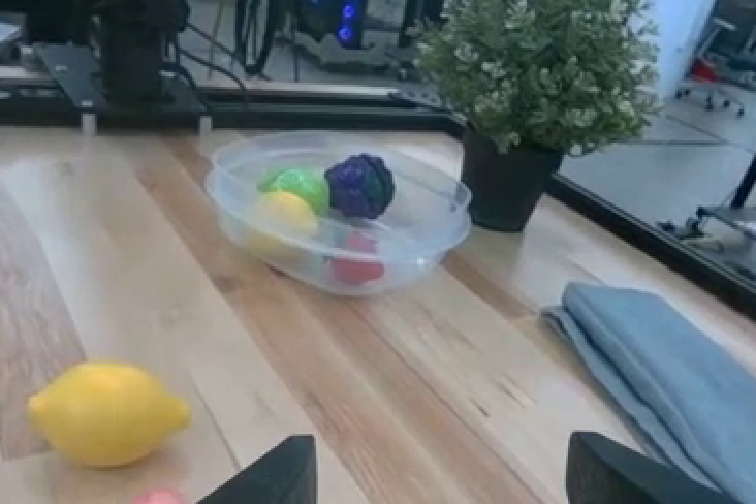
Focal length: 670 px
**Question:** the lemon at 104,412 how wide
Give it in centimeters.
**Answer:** 4.5

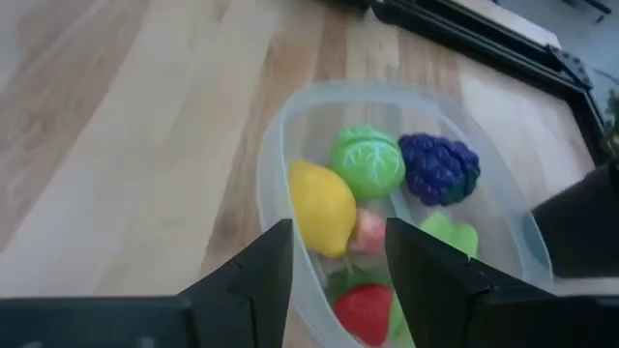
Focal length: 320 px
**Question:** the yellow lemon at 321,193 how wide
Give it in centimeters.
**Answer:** 3.3

